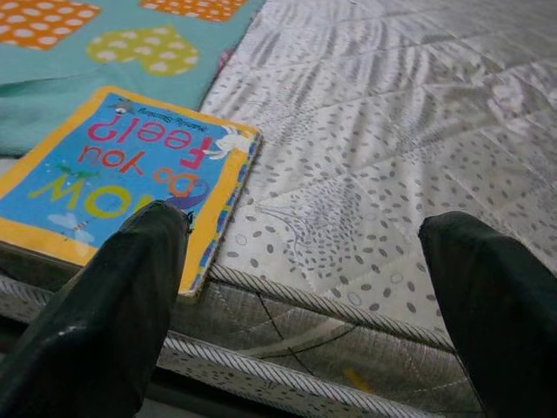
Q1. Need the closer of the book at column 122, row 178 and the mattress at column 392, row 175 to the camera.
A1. The book.

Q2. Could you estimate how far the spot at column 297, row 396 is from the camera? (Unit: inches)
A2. 11.8 inches.

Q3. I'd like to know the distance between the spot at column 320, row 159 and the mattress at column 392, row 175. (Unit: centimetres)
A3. 7.2 centimetres.

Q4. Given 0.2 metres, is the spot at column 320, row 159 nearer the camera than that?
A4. No.

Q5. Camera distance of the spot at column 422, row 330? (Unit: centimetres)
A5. 25.4 centimetres.

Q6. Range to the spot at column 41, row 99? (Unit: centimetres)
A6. 33.4 centimetres.

